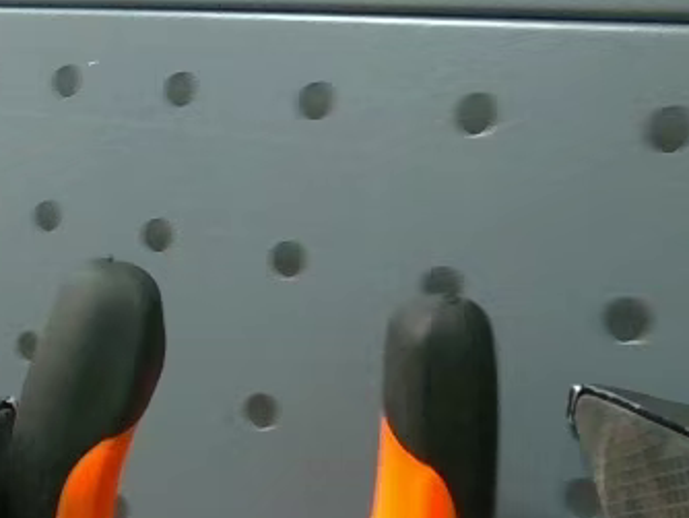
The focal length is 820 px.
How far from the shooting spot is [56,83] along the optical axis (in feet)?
0.484

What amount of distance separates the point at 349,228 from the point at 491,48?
32mm

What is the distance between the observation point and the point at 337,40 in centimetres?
13.1

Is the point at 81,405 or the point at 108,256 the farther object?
the point at 108,256

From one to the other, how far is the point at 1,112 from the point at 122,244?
0.040m

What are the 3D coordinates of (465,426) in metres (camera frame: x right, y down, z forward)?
(0.012, 0.017, 0.085)

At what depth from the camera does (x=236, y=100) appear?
134 mm

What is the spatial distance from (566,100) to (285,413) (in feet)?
0.197

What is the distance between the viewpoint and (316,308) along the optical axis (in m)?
0.125

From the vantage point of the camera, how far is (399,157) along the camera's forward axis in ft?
0.406

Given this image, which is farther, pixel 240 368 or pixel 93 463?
pixel 240 368

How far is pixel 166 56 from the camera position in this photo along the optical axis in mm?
140

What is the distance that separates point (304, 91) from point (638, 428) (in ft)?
0.232

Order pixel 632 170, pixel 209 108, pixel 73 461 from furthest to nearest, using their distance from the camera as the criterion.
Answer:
pixel 209 108, pixel 632 170, pixel 73 461

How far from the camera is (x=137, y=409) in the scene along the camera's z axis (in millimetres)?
81

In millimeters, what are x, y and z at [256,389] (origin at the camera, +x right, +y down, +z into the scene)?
(-14, 21, 127)

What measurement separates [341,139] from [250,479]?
0.181ft

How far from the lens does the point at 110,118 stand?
14.2 cm

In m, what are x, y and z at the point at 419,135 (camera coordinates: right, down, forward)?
(0.011, -0.018, 0.124)

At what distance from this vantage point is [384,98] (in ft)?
0.414

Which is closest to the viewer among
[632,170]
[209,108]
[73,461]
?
[73,461]

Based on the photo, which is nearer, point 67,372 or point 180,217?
point 67,372

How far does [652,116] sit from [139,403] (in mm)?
77
